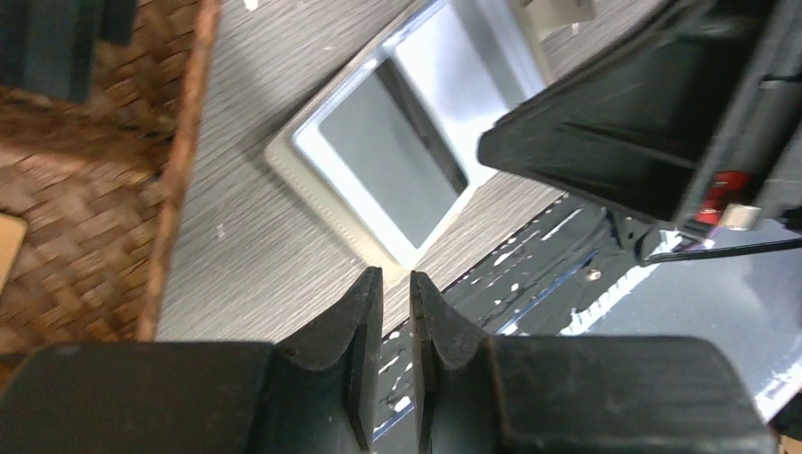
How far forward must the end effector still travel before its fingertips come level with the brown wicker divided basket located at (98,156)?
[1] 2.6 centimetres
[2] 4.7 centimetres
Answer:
2
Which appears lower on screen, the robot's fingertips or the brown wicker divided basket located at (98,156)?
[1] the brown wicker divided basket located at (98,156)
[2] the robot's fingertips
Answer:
2
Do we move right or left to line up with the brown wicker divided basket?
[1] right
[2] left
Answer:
2
